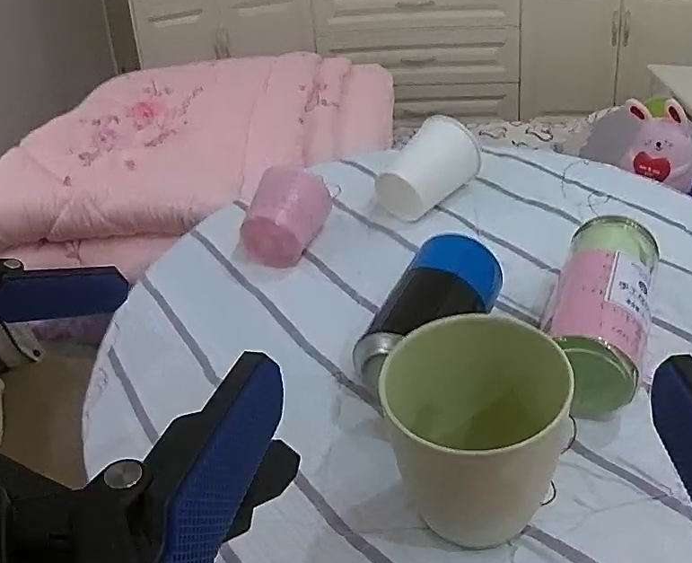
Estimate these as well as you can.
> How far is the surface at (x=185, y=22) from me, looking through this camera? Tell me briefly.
In this image, the depth of the surface at (x=185, y=22) is roughly 199.9cm.
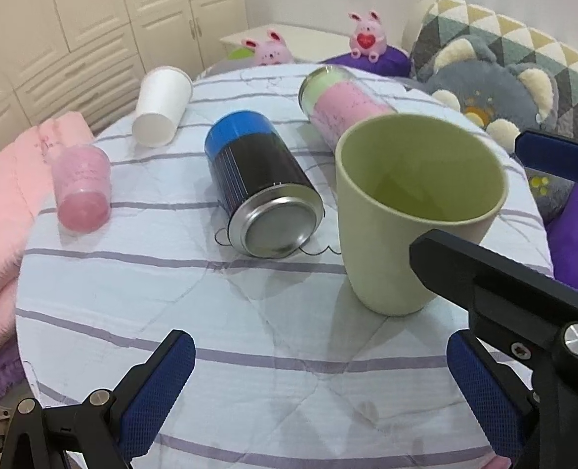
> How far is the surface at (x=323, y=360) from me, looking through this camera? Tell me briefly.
In this image, the depth of the surface at (x=323, y=360) is roughly 16.3cm.
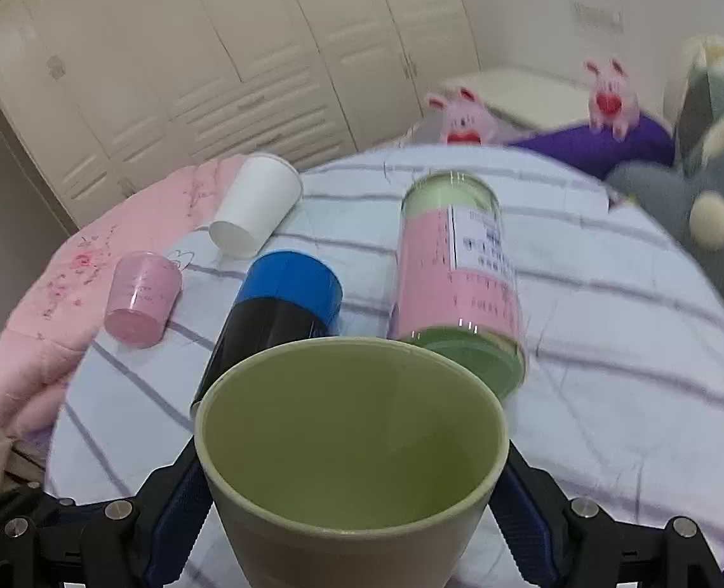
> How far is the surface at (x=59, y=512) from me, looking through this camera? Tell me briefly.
In this image, the depth of the surface at (x=59, y=512) is roughly 11.3cm.
